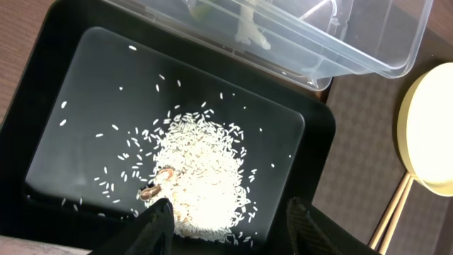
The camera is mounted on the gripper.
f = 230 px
> Which horizontal and vertical shift centers the end effector on the black tray at <35, 219>?
(A) right: 15.7 centimetres / down: 7.7 centimetres
(B) left: 15.7 centimetres / down: 7.7 centimetres
(C) left: 15.7 centimetres / up: 7.7 centimetres
(D) right: 15.7 centimetres / up: 7.7 centimetres
(B)
> Looking down the gripper's axis, how far ahead of the tips is the black tray at <35, 219>?
(A) 6.3 centimetres
(B) 3.4 centimetres
(C) 1.9 centimetres
(A)
